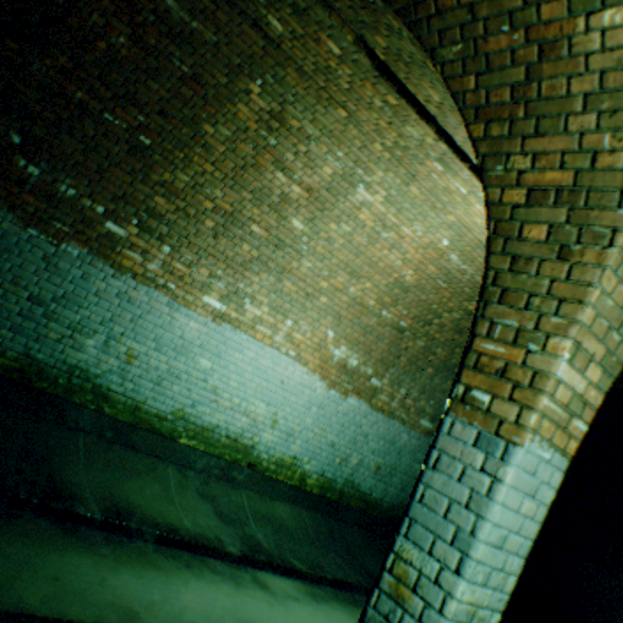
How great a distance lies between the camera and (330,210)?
7.30 meters

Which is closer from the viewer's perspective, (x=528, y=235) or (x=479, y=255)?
(x=528, y=235)

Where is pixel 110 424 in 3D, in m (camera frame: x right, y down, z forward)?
(-2.42, 1.33, 6.67)

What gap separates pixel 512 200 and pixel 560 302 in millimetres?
644

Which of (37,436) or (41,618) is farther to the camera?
(37,436)

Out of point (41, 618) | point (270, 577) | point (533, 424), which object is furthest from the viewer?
point (270, 577)

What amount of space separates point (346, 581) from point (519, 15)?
6977 mm

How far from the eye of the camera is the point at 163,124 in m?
5.97

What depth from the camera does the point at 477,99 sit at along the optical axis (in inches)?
129

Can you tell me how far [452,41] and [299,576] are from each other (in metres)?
6.24

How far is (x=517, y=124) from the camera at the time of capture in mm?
3106

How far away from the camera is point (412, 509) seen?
3.02m

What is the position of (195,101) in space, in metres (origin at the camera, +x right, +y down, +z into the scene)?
(-1.28, -2.27, 5.86)

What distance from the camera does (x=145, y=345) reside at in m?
6.84

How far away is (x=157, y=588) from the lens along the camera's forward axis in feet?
16.1

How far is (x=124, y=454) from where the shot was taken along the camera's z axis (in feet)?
21.8

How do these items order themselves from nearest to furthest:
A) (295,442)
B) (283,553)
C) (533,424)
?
(533,424)
(283,553)
(295,442)

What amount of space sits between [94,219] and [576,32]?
16.5 ft

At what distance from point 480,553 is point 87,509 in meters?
3.98

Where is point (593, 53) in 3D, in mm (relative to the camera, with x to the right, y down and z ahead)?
(1335, -1237, 2734)

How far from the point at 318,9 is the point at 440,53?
1444mm

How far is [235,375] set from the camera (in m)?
7.75

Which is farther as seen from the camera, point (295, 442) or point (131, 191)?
point (295, 442)
